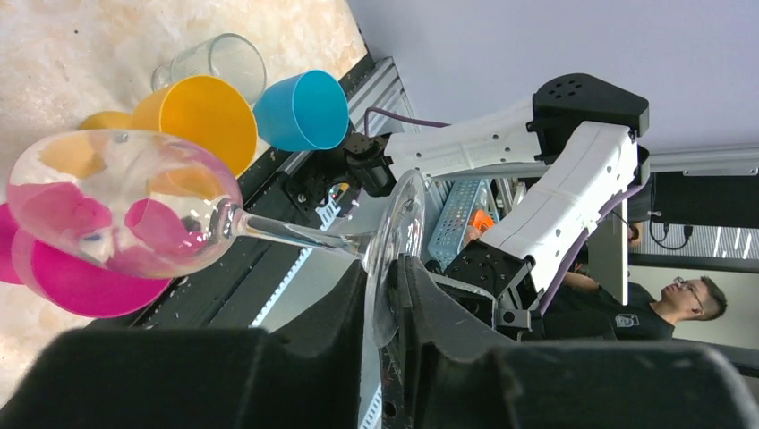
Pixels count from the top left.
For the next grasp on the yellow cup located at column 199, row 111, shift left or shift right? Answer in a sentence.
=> The lateral correction needed for the yellow cup located at column 199, row 111 is to the left.
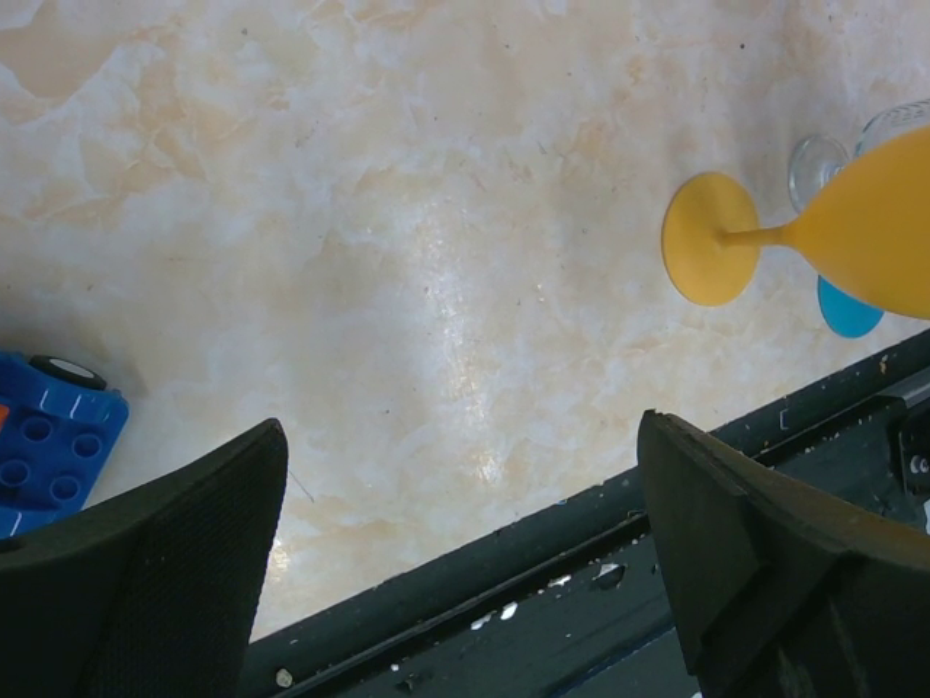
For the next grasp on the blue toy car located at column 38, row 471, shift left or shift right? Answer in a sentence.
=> The lateral correction needed for the blue toy car located at column 38, row 471 is to the left.
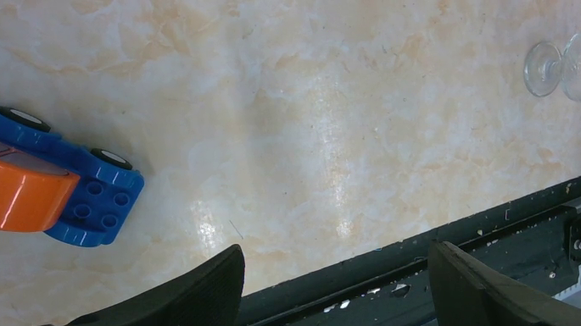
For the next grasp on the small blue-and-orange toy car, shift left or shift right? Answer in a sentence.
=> The lateral correction needed for the small blue-and-orange toy car is to the left.
